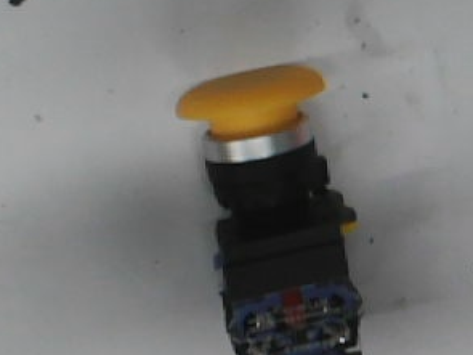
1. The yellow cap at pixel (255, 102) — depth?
7 in
